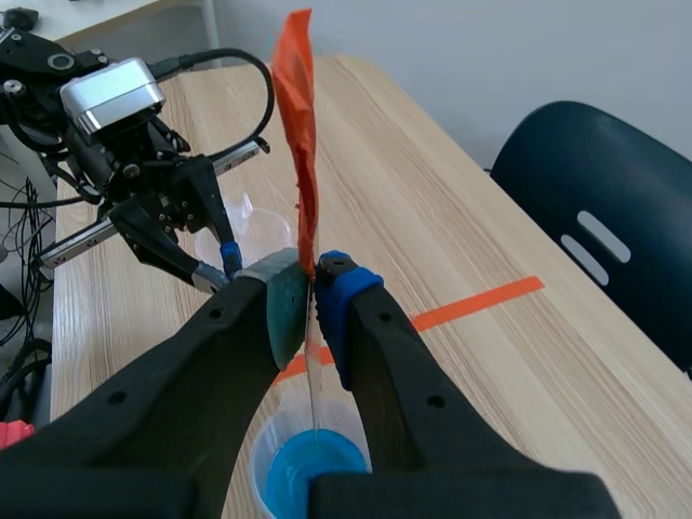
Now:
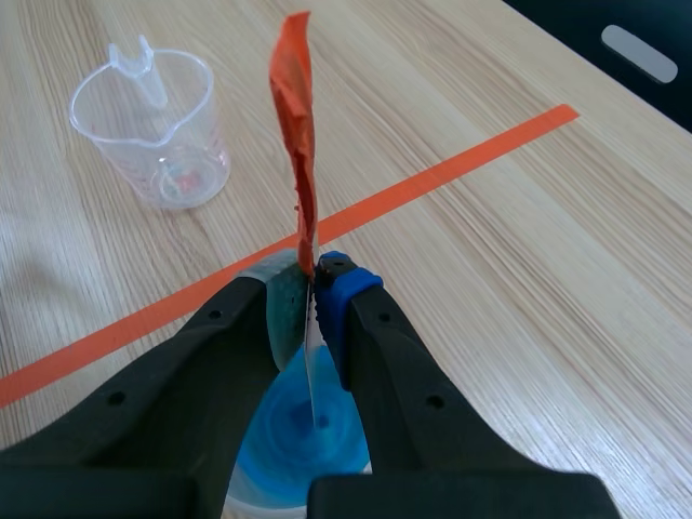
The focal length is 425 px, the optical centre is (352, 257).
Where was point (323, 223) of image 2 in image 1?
hidden
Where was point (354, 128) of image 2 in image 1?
[378, 271]
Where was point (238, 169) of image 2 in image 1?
hidden
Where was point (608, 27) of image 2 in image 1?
[578, 214]
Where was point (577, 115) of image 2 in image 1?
[543, 286]
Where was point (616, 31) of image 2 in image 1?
[584, 216]
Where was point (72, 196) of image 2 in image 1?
[170, 291]
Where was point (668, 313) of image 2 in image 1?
[587, 448]
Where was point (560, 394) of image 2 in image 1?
hidden
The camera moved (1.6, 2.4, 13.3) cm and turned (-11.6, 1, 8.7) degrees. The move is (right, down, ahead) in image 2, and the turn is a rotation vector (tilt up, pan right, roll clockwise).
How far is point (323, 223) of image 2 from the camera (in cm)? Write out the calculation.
In image 1: hidden, so can't triangulate
Depth by eye ≈ 32.4 cm
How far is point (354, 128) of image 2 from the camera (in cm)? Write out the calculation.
In image 1: (378, 271)
Lens distortion: small
Corrected for the turn = (378, 271) rotated by (11.6, -1, -8.7) degrees = (366, 181)
Parallax in y = 181 − 128 = 53 px
Pixels from centre = 181 − 257 = -76 px
Depth = (focal length × move down − pixels from centre × move ahead) / parallax = (425 × 2.4 − (-76) × 13.3) / 53 = (1020 − (-1010.8)) / 53 = 2030.8 / 53 = 38.3 cm
